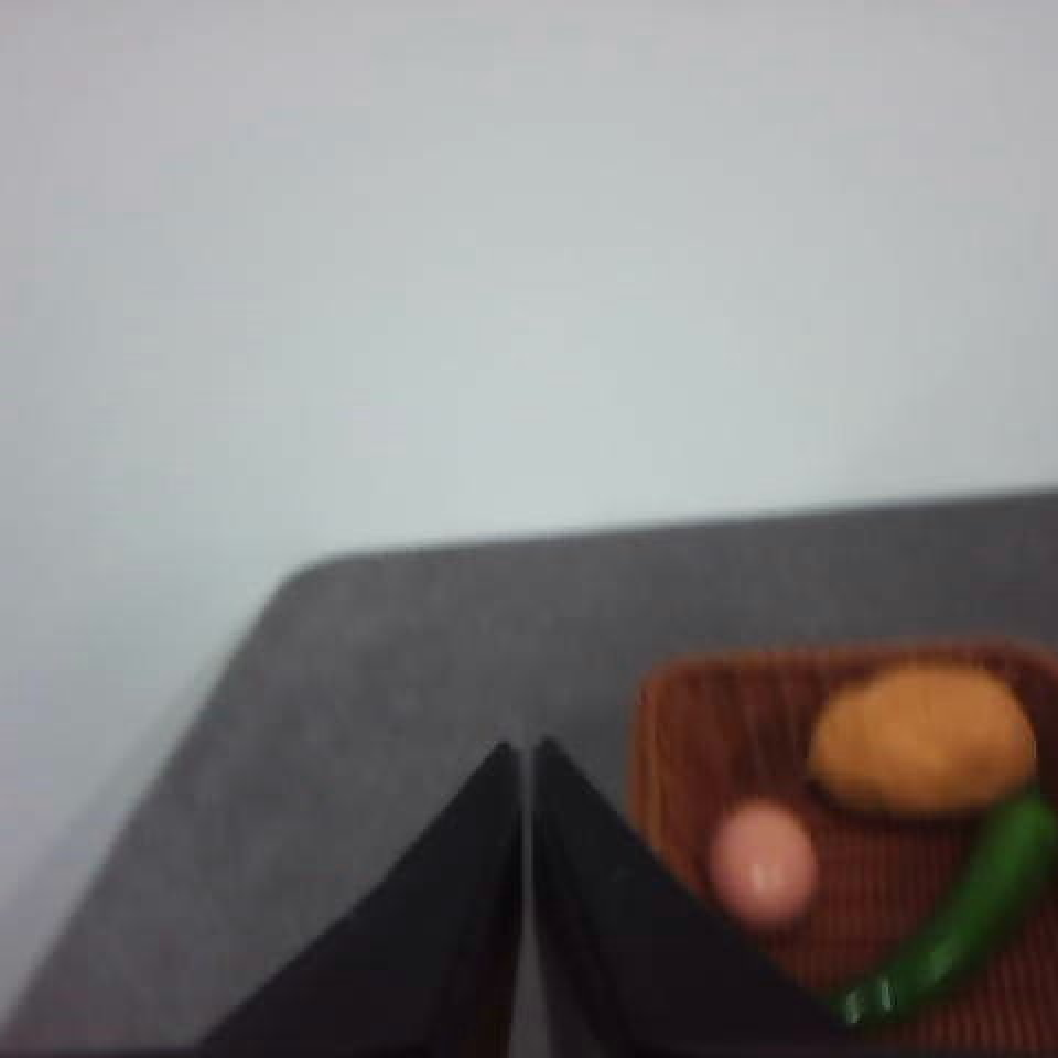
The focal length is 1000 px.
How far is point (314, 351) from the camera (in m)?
0.73
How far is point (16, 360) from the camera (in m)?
0.73
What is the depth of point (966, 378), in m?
0.73
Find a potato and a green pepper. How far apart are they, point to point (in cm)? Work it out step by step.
Potato: at (924, 739), depth: about 41.4 cm
Green pepper: at (1012, 860), depth: about 38.0 cm
Offset in the image plane: about 4.3 cm
Depth offset = 41.4 - 38.0 = 3.4 cm
Straight-line distance = sqrt(offset in the image plane^2 + depth offset^2) = sqrt(4.3^2 + 3.4^2) = 5.5 cm
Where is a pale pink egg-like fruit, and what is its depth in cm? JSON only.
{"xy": [763, 869], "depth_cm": 38.7}
